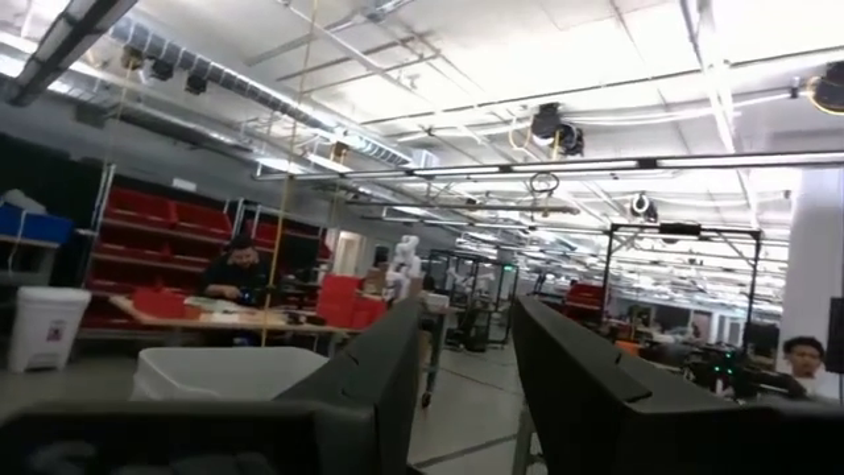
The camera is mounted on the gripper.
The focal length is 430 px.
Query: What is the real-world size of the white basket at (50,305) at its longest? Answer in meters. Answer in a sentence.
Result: Judging from the image, the white basket at (50,305) is about 0.55 m long.
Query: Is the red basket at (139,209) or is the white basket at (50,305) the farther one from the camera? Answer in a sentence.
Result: As for the red basket at (139,209) and the white basket at (50,305), the farther away is the red basket.
